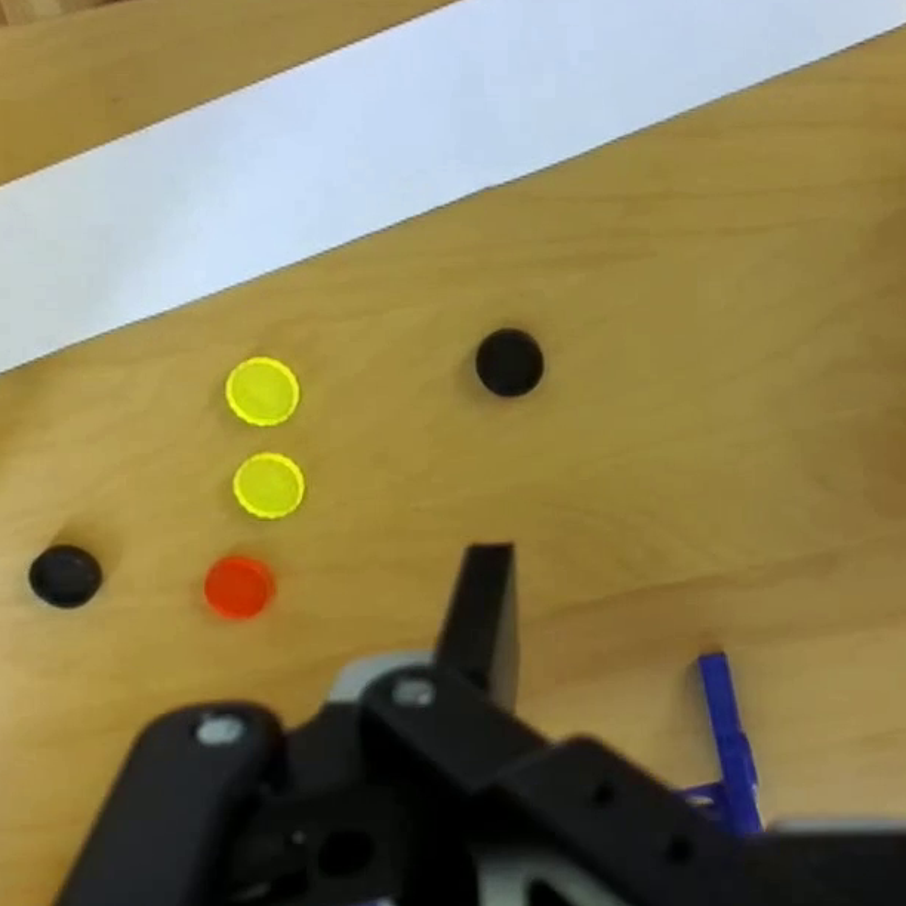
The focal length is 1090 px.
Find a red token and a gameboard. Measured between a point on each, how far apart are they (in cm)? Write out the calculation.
Red token: at (240, 586), depth ≈ 54.4 cm
Gameboard: at (733, 752), depth ≈ 54.4 cm
Difference across the image ≈ 26.0 cm
Depth difference = 54.4 - 54.4 = 0.0 cm
Distance = sqrt(difference across the image^2 + depth difference^2) = sqrt(26.0^2 + 0.0^2) = 26.0 cm
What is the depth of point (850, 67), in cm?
47.7
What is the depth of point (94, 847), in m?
0.092
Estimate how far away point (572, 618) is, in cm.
56.6
